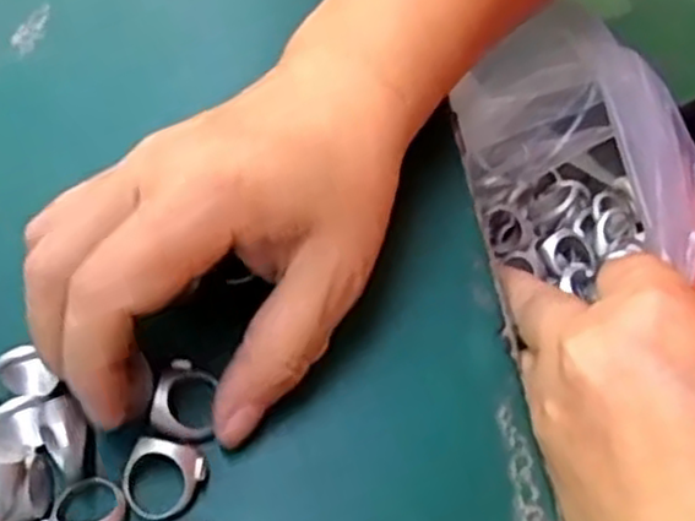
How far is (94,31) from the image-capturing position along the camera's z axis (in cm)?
35.8

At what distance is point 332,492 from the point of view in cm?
25.5

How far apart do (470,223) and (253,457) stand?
0.103 meters

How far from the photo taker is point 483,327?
28.0cm

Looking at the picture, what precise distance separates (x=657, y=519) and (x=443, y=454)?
0.065 metres

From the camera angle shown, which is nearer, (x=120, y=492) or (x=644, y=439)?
(x=644, y=439)

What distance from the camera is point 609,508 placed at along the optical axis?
224 mm

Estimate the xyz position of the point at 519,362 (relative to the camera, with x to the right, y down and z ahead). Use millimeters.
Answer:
(52, 31, 276)

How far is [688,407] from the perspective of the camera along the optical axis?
0.218 metres

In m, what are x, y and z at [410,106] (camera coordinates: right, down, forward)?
(0.019, -0.048, 0.276)

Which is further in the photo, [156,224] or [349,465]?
[349,465]

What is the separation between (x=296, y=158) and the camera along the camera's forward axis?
0.243 metres

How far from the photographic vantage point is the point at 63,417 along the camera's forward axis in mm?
248

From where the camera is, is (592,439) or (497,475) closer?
(592,439)

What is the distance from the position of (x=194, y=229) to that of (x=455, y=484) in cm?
10.3

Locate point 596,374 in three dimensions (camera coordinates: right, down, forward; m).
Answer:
(0.063, 0.029, 0.230)

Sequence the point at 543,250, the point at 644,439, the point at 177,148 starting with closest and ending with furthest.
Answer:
the point at 644,439
the point at 177,148
the point at 543,250

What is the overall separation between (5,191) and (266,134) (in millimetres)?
121

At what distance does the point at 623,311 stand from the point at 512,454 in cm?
5.5

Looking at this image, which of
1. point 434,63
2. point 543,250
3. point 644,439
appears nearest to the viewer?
point 644,439

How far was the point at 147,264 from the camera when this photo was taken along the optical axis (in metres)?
0.225

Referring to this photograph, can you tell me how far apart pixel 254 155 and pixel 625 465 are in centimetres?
12.2

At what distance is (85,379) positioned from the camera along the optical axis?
23.4cm
